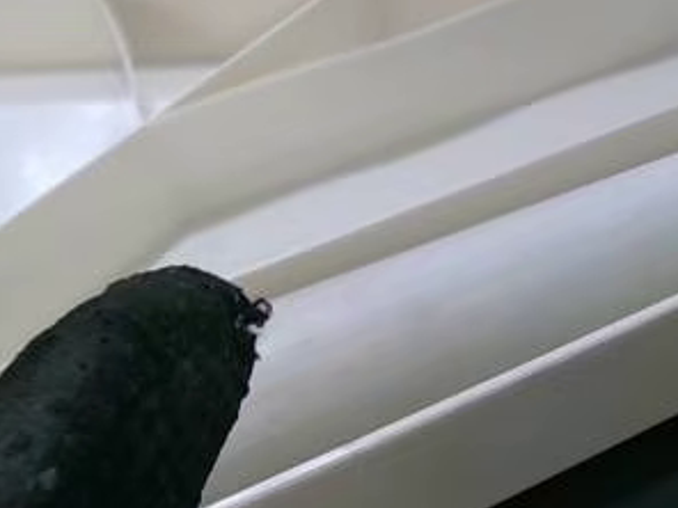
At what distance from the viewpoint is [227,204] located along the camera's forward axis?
0.230 meters

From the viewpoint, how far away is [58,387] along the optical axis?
74 mm

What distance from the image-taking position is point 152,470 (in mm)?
79

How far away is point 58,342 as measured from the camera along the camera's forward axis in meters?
0.081

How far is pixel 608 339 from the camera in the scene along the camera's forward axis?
6.00 inches

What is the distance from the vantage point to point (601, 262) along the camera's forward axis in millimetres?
152

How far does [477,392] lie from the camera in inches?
5.88

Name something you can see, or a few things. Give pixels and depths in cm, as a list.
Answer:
- loose leg (642, 264): 15.3 cm

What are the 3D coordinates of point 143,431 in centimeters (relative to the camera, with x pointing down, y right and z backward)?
(1.4, -1.5, -7.9)

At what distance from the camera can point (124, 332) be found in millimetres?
82

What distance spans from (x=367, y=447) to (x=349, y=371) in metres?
0.012

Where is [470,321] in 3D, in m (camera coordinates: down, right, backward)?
(0.011, 0.022, -0.152)
